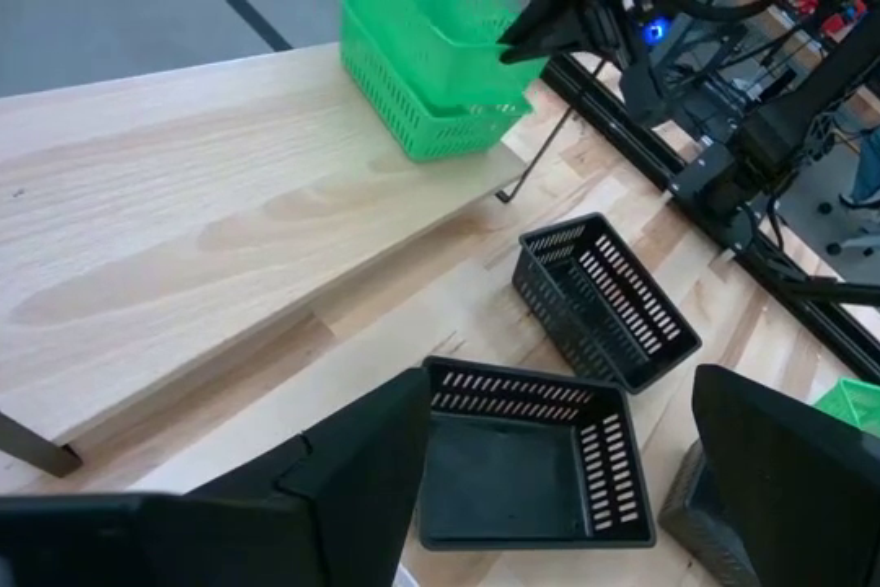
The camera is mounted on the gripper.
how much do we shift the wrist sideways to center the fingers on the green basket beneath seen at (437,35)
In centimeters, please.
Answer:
6.3 centimeters left or so.
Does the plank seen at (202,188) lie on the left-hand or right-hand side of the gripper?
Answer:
The answer is left.
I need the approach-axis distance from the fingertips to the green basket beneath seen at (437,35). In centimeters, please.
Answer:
29.9 centimeters ahead.
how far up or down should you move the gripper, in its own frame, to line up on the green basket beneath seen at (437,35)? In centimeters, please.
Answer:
You'd move 10.2 centimeters up.
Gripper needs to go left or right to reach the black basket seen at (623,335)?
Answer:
Right for the black basket seen at (623,335).
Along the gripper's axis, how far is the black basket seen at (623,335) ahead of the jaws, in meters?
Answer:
Approximately 0.365 meters.
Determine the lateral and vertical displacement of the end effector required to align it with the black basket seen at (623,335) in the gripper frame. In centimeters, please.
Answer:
It's 9.3 centimeters right and 14.8 centimeters down.
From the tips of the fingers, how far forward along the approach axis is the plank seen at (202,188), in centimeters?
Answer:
The plank seen at (202,188): 23.9 centimeters.
